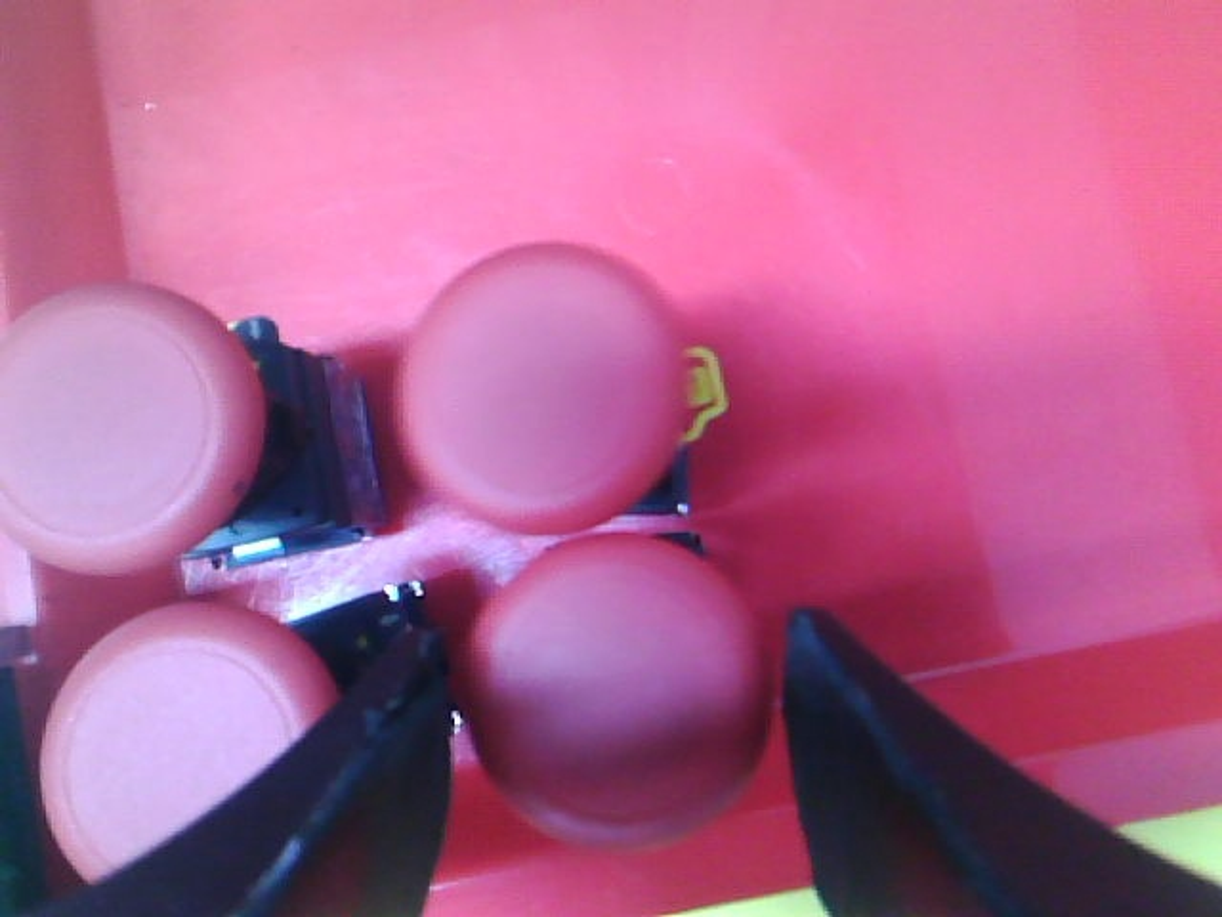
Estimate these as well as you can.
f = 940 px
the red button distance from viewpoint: 4 inches.
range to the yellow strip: 7 inches.
